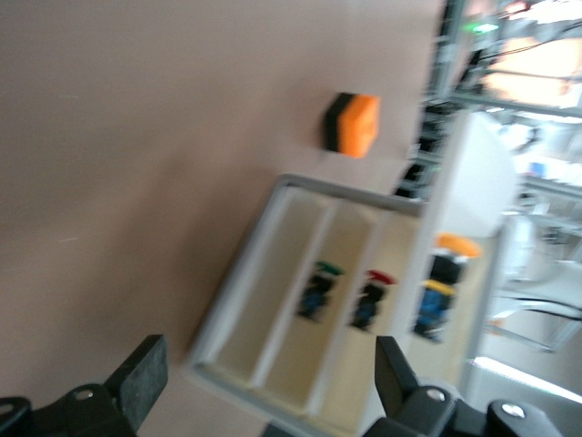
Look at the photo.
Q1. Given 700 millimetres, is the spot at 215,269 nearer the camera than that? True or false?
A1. true

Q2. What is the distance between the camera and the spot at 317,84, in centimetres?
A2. That's 51.7 centimetres.

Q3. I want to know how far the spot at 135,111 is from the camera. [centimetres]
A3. 26.2 centimetres.

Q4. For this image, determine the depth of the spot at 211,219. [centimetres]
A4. Approximately 38.5 centimetres.

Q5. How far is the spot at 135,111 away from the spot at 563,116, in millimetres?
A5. It's about 2027 millimetres.

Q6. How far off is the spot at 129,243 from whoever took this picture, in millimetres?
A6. The depth is 293 millimetres.

